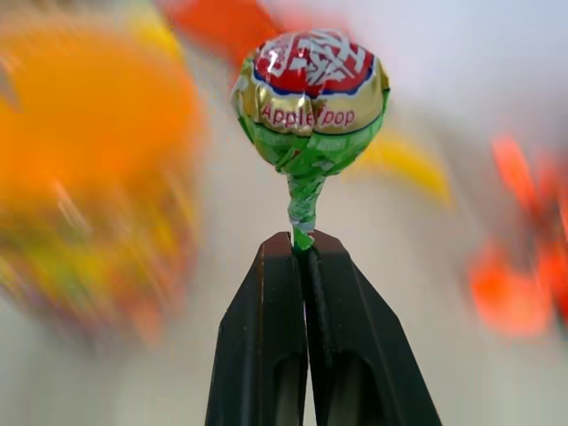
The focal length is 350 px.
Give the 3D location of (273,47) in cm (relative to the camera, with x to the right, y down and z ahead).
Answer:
(-0.1, -3.6, 7.6)

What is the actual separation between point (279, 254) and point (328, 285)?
0.01 metres

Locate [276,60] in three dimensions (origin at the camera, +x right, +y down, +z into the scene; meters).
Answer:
(-0.001, -0.032, 0.074)

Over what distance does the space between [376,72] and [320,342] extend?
0.06m

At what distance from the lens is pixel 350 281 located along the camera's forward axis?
0.07 meters

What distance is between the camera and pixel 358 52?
3.01 inches

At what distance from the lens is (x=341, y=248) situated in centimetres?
8.1

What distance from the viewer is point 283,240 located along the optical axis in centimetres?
8.5

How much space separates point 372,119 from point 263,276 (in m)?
0.04

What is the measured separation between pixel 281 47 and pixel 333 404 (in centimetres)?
7.2

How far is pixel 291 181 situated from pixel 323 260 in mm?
19

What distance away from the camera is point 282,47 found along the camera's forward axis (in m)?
0.08

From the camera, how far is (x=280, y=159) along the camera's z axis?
7.6cm

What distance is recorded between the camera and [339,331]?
0.06m

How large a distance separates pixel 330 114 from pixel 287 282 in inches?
1.38

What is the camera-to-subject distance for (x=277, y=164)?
7.6 cm

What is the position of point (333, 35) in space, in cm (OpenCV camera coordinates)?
(1.2, -4.0, 7.9)

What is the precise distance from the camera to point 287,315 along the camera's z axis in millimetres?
63
